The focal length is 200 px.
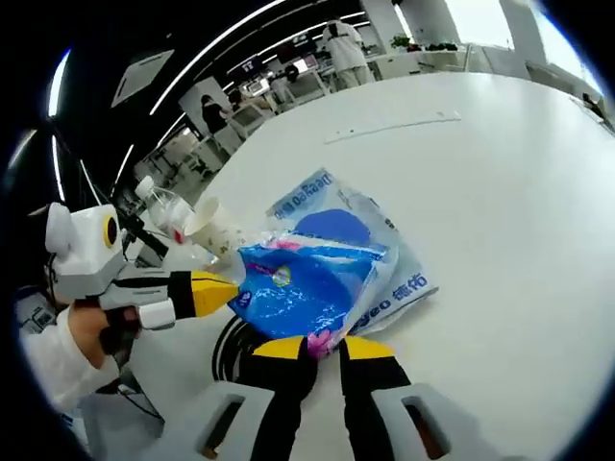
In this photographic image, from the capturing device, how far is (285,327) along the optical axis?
0.144 m

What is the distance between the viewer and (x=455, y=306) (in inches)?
5.02

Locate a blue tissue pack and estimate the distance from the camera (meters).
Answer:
[298,288], 0.156 meters

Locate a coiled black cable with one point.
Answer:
(231, 348)

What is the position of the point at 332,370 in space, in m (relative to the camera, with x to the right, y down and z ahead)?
(0.010, 0.105, 0.140)

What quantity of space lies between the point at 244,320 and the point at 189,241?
0.556 feet

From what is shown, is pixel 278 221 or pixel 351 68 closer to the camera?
pixel 278 221

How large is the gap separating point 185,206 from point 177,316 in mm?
185

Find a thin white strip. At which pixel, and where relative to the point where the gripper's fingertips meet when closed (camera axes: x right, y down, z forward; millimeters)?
[394, 127], offset (133, -276, 203)

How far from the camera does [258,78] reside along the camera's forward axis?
2.487m

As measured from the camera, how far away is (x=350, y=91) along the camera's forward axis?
0.669m

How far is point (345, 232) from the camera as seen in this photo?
0.208m

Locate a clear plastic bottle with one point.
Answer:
[165, 209]

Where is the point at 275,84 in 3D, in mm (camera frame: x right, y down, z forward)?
(-783, -2741, 2692)

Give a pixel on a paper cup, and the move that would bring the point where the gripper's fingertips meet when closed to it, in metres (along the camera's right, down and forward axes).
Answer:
(213, 229), offset (-0.138, -0.070, 0.090)

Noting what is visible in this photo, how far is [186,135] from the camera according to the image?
3637 millimetres

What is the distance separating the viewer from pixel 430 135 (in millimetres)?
271

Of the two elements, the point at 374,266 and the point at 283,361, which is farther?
the point at 374,266

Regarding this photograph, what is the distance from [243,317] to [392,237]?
15.3 cm

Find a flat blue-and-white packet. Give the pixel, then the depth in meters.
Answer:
[375,254], 0.146 meters

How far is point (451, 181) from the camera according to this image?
20.0cm

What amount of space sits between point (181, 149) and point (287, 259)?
5.381m
